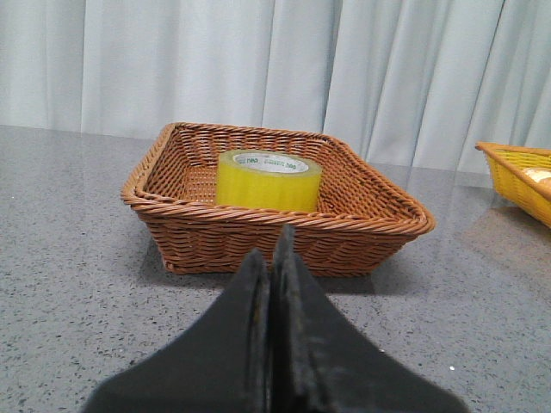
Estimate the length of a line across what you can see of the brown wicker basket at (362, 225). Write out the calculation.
Physical size ~ 24.2 cm
Opposite edges: (121, 197), (418, 202)
Size in pixels = sqrt((418 - 121)**2 + (202 - 197)**2) = 297 px
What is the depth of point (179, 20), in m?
0.71
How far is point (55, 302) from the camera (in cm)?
28.1
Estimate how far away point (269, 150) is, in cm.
61.2
